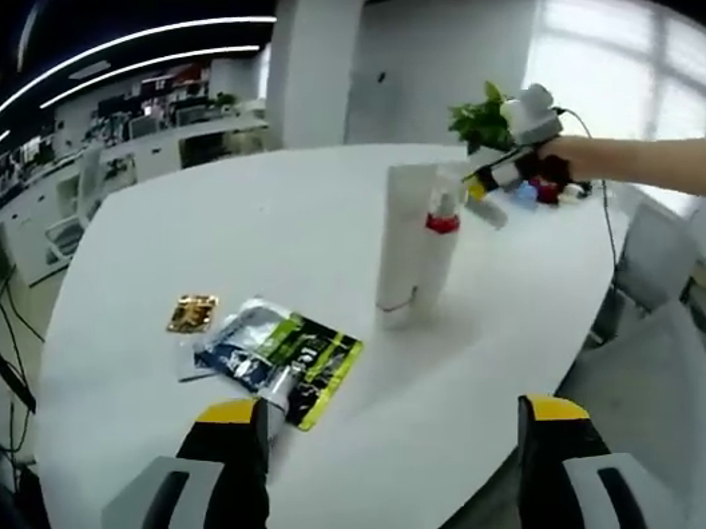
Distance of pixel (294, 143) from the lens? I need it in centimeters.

264.4 cm

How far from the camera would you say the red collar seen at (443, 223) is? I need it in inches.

10.8 in

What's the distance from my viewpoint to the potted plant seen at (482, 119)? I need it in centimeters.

87.1 cm

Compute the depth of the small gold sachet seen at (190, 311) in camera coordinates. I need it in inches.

12.7 in

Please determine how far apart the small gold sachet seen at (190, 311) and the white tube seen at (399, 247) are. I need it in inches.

10.7 in

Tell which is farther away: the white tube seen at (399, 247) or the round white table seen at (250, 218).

The round white table

